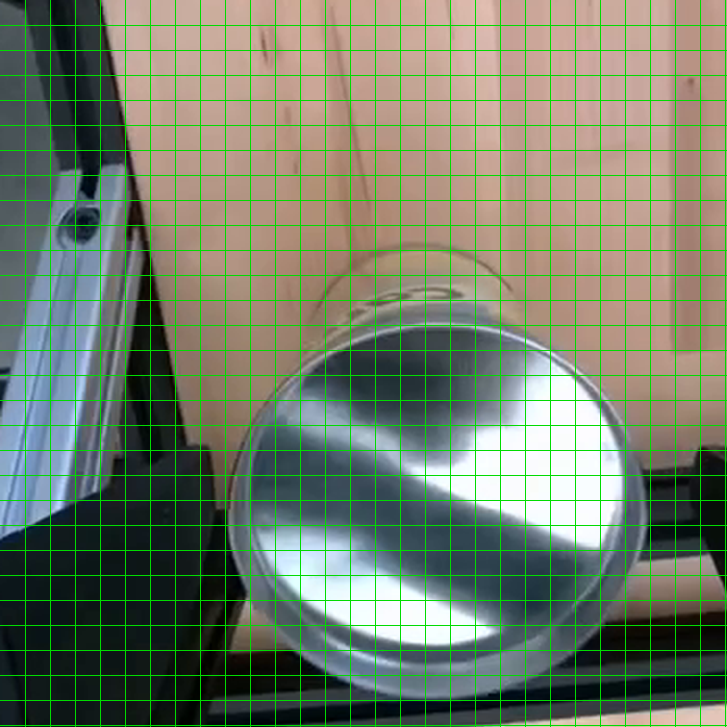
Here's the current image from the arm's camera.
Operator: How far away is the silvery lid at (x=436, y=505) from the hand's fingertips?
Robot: 0.7 cm
